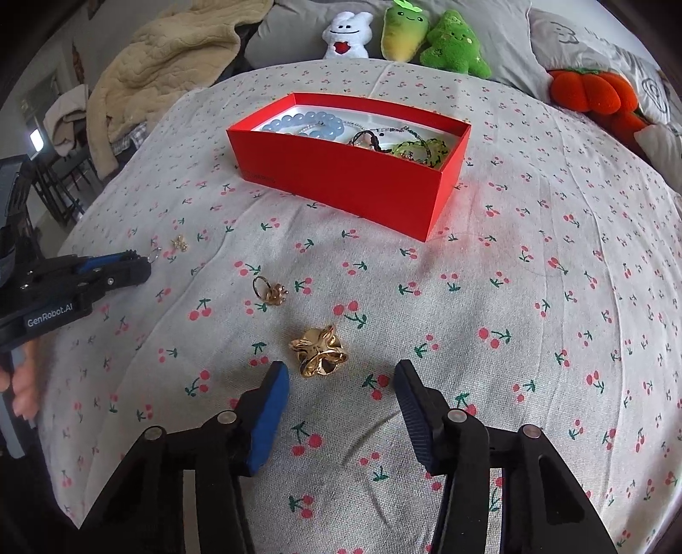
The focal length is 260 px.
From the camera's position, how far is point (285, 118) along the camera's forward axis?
19.5 centimetres

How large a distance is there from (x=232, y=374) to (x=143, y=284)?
118 mm

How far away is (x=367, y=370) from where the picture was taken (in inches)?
4.77

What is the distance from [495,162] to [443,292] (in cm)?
17.0

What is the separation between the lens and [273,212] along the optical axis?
0.184 metres

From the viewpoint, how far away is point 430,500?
0.080m

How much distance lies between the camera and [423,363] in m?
0.120

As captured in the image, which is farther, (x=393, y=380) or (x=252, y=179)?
(x=252, y=179)

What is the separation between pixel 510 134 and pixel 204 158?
1.273 ft

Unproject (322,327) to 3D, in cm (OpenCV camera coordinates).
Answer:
(-1.0, 1.5, 13.6)

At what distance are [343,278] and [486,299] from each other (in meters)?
0.083

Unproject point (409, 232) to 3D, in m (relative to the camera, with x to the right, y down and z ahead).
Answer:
(0.044, -0.044, 0.164)

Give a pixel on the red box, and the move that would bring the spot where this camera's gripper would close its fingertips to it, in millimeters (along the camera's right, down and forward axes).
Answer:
[350, 170], offset (4, -116, 19)

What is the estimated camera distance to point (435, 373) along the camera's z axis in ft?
0.383

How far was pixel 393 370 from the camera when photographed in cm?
12.0

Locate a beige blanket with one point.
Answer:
(170, 56)

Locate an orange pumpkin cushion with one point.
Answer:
(590, 91)

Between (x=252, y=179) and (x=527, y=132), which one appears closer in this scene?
(x=252, y=179)

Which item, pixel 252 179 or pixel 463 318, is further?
pixel 252 179

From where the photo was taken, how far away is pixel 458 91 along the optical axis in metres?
0.265

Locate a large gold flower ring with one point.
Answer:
[319,351]
